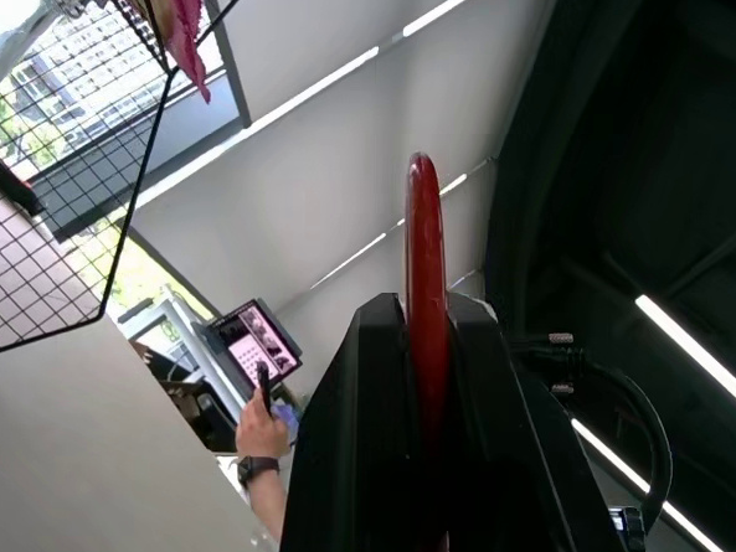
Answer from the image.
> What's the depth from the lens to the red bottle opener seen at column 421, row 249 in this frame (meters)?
0.079 m.
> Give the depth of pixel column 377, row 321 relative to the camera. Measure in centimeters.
7.6 cm.
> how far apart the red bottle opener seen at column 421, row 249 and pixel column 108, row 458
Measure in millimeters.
364 mm.
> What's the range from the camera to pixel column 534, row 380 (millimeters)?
70 mm.
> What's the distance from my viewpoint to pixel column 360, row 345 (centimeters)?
7.2 cm.
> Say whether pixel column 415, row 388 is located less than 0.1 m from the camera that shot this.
Yes.
